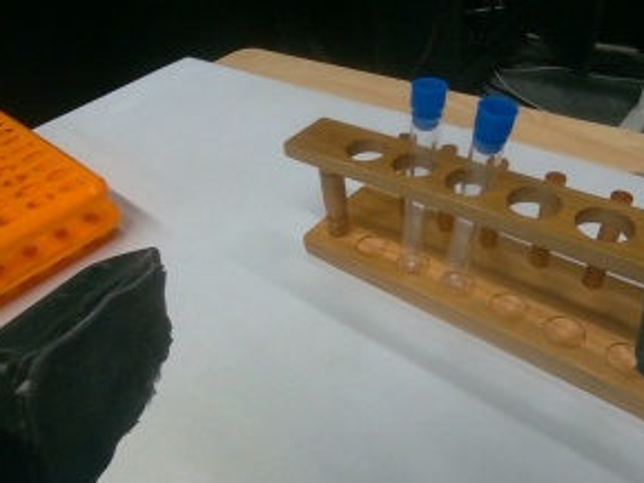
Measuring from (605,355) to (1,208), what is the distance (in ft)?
1.25

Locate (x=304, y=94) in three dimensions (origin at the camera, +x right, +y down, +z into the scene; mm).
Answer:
(-18, -155, 512)

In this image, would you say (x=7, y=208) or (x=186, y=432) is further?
(x=7, y=208)

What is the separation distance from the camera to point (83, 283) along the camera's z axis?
0.08 meters

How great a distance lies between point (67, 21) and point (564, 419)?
120.7 centimetres

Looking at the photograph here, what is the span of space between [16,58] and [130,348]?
1158 millimetres

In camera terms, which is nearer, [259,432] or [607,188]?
[259,432]

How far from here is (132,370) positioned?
78 mm

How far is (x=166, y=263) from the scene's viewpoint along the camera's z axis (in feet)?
1.12

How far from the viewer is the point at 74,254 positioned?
362 mm

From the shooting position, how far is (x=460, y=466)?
209mm

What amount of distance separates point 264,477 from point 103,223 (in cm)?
22.2

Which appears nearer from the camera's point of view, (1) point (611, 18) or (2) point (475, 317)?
(2) point (475, 317)

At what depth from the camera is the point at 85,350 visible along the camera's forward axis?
0.222ft

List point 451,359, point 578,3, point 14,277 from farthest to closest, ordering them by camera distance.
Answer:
point 578,3 > point 14,277 > point 451,359

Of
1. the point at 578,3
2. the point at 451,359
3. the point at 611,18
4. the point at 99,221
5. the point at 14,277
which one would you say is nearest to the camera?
the point at 451,359

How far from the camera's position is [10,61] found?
39.11 inches

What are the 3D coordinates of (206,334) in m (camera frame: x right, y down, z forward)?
(-0.067, 0.055, 0.288)

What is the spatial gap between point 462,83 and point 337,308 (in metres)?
1.61

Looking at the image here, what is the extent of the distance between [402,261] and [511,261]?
2.50 inches

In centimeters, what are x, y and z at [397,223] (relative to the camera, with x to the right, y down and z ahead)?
(5.0, -1.2, 31.4)

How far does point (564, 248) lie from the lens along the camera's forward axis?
18.9 cm

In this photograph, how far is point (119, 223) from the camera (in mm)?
385
